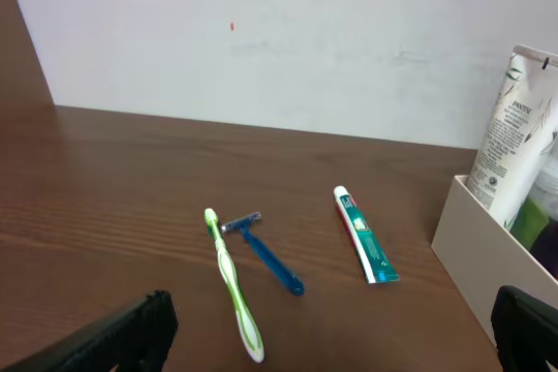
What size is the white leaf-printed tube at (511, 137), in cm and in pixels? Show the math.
Actual size ≈ 12.6 cm
Edges: (478, 200), (556, 55)
Size in the image = sqrt((556 - 478)^2 + (200 - 55)^2) = 165 px
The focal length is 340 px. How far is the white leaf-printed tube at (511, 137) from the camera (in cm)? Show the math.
Distance = focal length * actual size / size in the image = 340 * 12.6 / 165 = 26.0 cm
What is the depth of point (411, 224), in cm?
40.6
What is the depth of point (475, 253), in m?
0.29
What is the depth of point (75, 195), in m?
0.40
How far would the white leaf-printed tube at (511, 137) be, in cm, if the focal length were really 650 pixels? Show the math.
Distance = focal length * actual size / size in the image = 650 * 12.6 / 165 = 49.6 cm
